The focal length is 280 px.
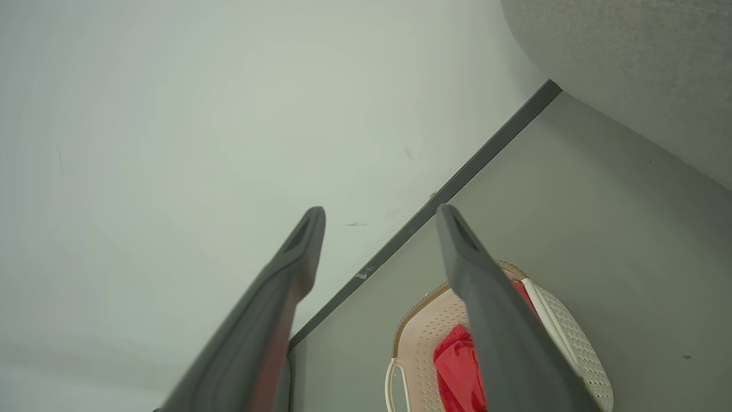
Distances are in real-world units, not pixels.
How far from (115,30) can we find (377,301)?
0.847 m

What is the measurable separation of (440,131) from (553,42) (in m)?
0.311

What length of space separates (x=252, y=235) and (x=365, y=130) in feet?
1.440

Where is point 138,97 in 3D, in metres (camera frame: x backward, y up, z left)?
(-0.499, 0.192, 0.418)

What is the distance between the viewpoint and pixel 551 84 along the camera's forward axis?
1.825 feet

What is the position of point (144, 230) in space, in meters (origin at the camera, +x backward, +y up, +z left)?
(-0.725, -0.072, 0.586)

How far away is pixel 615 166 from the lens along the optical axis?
0.439 metres

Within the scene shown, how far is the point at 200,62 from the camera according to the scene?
0.471 m

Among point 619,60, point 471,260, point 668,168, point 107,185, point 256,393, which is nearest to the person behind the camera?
point 256,393

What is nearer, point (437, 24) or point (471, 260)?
point (471, 260)

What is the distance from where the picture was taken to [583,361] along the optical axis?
291 mm

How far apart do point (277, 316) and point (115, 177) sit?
0.768m

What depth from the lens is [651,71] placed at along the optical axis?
196 mm

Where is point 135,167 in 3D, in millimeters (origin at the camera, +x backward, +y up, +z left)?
(-597, 76, 504)

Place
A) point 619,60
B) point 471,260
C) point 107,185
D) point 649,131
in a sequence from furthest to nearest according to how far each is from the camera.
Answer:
point 107,185
point 649,131
point 619,60
point 471,260

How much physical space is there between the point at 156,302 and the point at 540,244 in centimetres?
116.3

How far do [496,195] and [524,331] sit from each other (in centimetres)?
61.5

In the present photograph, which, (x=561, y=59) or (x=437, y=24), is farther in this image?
(x=437, y=24)

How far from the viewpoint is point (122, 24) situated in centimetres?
41.9

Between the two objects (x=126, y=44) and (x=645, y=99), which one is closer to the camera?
(x=645, y=99)

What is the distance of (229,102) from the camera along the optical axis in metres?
0.523

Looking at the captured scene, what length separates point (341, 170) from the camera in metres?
0.654

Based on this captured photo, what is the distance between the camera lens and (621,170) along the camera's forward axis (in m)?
0.429
